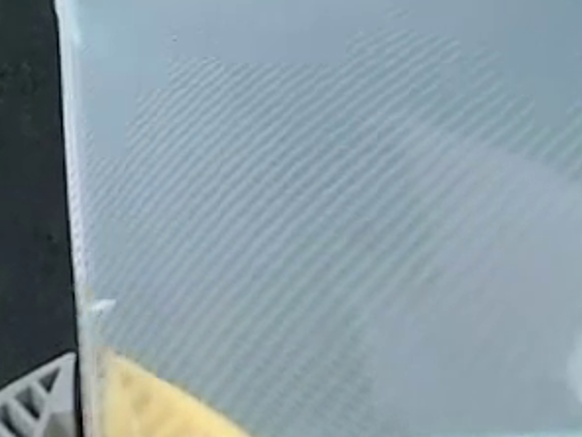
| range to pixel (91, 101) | 18.8 centimetres |
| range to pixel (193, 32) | 19.3 centimetres |
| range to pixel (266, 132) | 19.2 centimetres |
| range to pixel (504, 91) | 20.2 centimetres |
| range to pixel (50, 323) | 23.2 centimetres |
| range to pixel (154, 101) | 18.8 centimetres |
